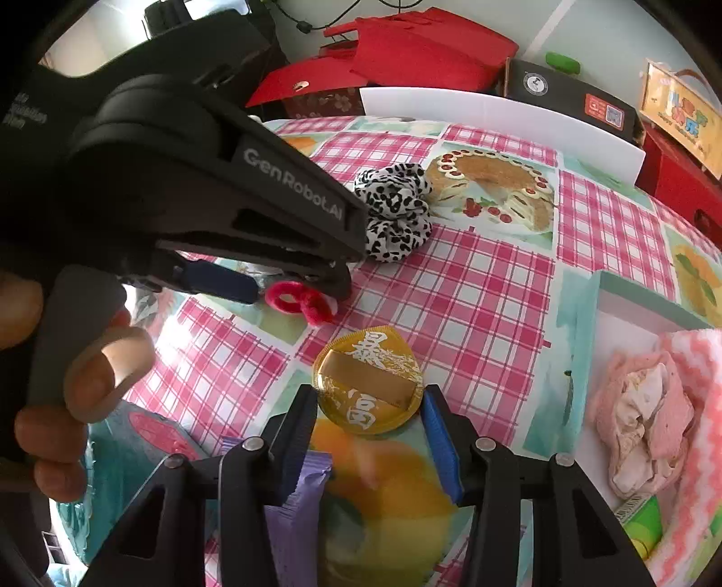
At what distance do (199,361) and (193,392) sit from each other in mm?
22

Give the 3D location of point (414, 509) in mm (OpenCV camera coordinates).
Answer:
(21, 84, 100)

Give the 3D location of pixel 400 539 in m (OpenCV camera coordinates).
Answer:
(0.015, 0.098, 0.094)

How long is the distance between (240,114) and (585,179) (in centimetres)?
28.1

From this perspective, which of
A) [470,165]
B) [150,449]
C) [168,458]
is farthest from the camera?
[470,165]

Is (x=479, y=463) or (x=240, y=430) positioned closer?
(x=479, y=463)

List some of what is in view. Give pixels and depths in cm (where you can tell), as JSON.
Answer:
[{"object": "leopard-print scrunchie", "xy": [397, 212], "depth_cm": 14.9}, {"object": "purple packet", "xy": [298, 510], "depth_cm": 9.4}, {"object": "teal box", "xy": [632, 289]}, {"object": "gold round puff", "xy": [368, 384], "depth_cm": 11.8}, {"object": "white board", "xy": [497, 118], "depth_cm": 24.6}, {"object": "red fuzzy hair tie", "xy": [300, 305]}]

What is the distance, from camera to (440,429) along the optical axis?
0.09m

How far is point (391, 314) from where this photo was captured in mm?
152

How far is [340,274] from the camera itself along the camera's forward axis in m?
0.13

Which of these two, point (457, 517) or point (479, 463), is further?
point (457, 517)

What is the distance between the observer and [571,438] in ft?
0.25

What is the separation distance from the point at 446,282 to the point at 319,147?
225mm

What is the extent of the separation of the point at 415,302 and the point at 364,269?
0.04 metres

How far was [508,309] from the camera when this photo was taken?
139mm

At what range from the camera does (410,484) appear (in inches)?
4.20

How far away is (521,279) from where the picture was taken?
146 mm

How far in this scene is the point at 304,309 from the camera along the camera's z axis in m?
0.14
